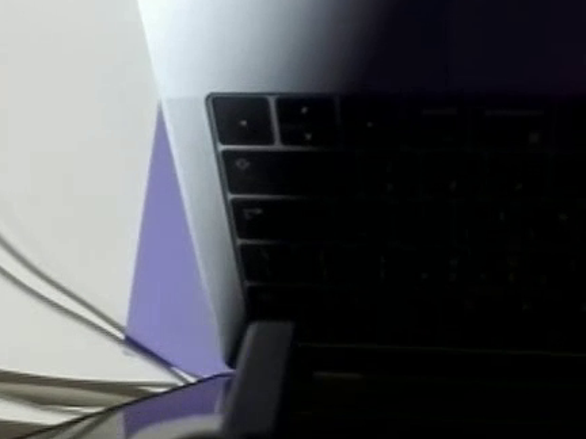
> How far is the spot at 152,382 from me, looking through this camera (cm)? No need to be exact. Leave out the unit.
39
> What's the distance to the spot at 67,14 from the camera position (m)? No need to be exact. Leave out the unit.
0.29
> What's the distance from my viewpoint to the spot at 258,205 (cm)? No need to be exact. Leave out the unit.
32
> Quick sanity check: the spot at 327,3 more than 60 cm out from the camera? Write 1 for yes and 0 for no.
0
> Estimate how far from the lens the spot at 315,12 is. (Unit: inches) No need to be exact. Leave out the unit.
11
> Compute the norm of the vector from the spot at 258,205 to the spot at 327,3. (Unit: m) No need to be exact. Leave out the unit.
0.07
